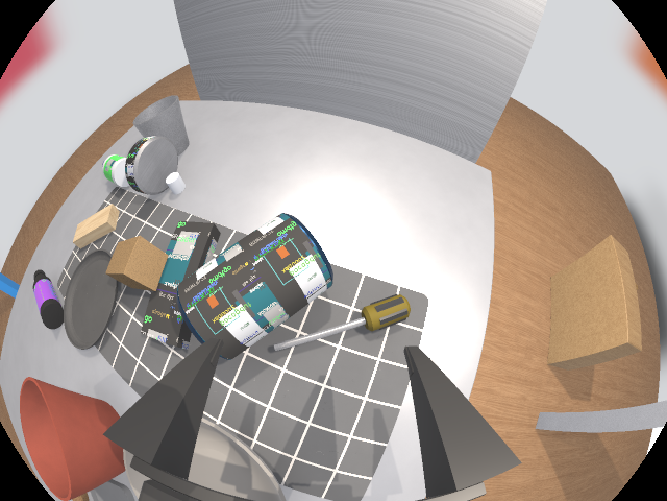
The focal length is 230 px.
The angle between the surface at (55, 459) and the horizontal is 82°.
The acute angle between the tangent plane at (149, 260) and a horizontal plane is 71°.
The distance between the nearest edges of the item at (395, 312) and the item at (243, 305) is 12 millimetres.
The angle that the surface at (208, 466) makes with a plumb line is 90°.
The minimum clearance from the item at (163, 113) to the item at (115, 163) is 40 millimetres.
